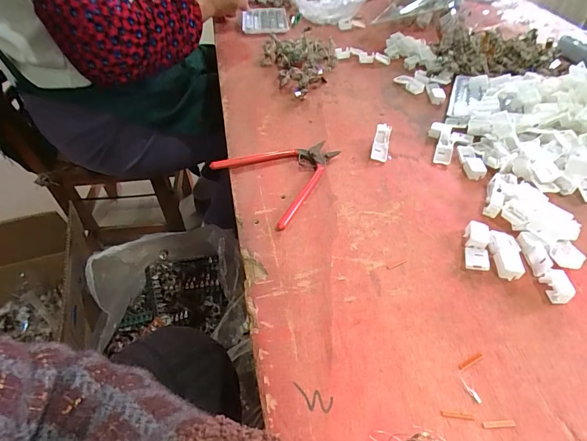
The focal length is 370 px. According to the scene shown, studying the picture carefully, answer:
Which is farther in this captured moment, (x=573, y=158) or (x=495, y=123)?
(x=495, y=123)

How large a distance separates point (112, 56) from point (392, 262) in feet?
1.73

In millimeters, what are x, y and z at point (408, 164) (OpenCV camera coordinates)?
(143, -69, 463)

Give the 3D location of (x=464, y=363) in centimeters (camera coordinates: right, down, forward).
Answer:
(13.0, 10.9, 28.3)

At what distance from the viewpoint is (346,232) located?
0.38 metres

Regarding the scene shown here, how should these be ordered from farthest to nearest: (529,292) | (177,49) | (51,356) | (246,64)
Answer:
(246,64) → (177,49) → (529,292) → (51,356)

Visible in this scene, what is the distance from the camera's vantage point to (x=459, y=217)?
0.39 meters

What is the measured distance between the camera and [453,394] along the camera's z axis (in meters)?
0.27

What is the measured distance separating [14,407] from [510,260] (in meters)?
0.39

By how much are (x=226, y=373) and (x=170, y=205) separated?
29.14 inches

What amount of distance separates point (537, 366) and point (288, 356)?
0.615 ft

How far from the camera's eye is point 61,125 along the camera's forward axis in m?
0.75

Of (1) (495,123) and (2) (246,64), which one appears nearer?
(1) (495,123)

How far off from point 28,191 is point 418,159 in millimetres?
1543

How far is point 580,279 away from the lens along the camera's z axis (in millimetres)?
330

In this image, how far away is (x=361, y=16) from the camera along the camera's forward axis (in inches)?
34.19

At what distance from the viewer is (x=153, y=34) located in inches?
24.35

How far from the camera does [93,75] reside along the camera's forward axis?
23.95 inches

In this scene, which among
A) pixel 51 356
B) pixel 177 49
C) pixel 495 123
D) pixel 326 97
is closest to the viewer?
pixel 51 356

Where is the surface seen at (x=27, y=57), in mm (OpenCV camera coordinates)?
(-441, -270, 618)

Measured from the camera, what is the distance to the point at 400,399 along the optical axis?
266 millimetres

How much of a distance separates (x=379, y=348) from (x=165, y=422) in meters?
0.16
